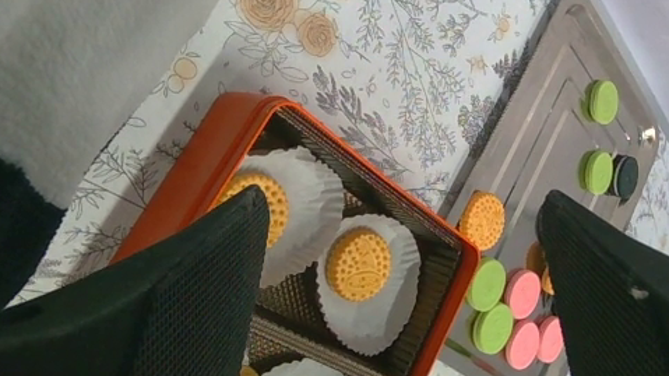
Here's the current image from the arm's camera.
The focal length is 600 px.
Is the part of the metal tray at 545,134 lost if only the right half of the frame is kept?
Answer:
No.
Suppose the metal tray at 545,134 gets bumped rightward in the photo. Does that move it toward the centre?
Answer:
No.
